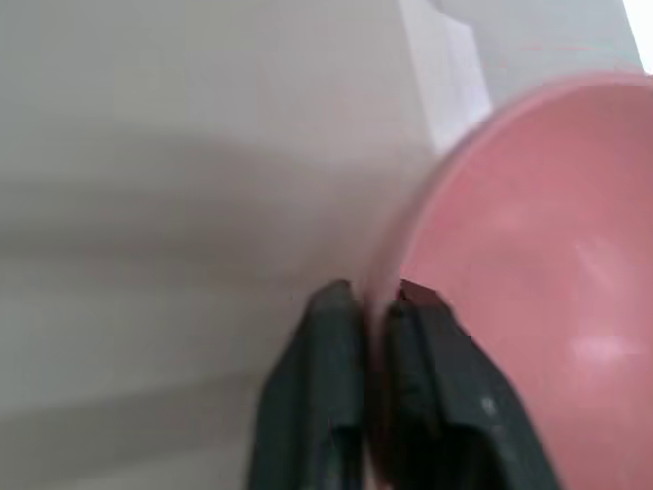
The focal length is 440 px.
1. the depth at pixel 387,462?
The depth is 6.8 cm.
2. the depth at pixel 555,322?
The depth is 14.2 cm.
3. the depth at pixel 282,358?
The depth is 6.8 cm.
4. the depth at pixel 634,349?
The depth is 14.6 cm.
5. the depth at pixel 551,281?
The depth is 13.9 cm.
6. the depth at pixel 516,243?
The depth is 13.1 cm.
